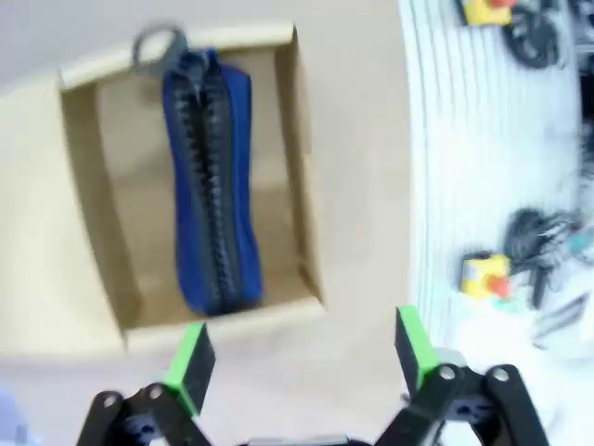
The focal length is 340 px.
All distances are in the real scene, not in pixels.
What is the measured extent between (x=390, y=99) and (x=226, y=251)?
23.8 centimetres

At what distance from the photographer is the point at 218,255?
24.1 cm

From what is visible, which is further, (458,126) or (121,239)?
(458,126)

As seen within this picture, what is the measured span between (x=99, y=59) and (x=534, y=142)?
75.2cm

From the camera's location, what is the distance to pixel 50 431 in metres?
0.345

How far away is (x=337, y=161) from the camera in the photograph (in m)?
0.345

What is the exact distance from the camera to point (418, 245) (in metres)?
0.566

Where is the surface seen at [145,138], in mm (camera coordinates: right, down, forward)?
(-145, -85, 291)

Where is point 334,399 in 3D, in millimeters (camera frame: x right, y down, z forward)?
(53, 244, 438)

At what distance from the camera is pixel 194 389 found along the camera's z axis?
0.357ft

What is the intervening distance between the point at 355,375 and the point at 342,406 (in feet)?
0.196

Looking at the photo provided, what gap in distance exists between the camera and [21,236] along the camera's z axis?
209 mm

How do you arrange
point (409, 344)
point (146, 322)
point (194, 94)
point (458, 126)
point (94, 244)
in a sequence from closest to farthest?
point (409, 344), point (194, 94), point (94, 244), point (146, 322), point (458, 126)

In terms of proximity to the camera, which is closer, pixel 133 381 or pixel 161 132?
pixel 161 132

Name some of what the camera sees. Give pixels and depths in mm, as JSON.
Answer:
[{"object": "pouch", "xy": [212, 186], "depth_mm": 217}, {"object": "box", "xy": [93, 223], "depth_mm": 241}]

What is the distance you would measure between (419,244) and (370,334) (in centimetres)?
21.8

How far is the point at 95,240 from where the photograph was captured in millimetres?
240

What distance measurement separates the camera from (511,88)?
526 millimetres
